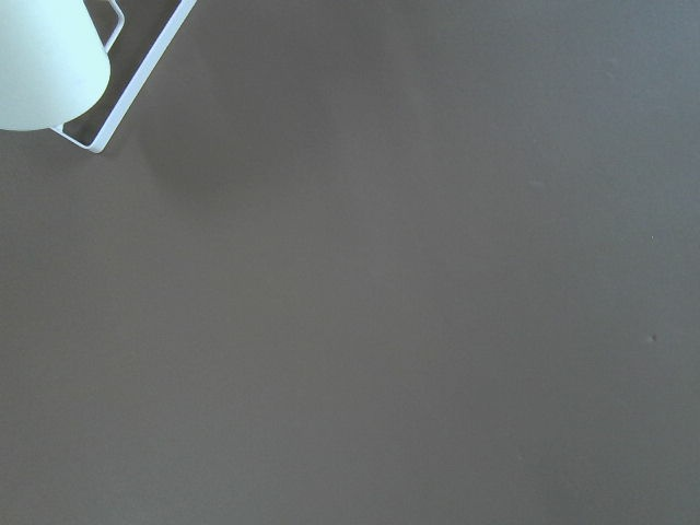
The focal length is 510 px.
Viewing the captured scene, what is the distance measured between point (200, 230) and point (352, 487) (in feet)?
0.664

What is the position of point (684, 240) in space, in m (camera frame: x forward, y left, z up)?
(0.354, -0.233, 0.018)

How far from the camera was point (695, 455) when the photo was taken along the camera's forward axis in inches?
14.03

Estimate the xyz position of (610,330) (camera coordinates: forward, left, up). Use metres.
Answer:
(0.353, -0.180, -0.045)

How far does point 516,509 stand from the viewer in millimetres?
352

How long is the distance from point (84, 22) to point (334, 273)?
19.7cm

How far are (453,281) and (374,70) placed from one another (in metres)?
0.153

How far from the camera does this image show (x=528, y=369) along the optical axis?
0.351 metres

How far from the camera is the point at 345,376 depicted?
346 millimetres

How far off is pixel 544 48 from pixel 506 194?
10.3cm

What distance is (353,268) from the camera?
345 mm

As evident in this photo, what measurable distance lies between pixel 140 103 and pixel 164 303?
0.134m

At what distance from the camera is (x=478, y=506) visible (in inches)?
13.81

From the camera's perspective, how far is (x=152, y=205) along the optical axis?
1.112ft

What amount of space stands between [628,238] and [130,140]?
34.5 cm

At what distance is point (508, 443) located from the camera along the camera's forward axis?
13.81 inches

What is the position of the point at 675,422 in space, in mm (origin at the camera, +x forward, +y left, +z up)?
(355, -228, -110)

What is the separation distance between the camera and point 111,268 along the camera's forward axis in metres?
0.339
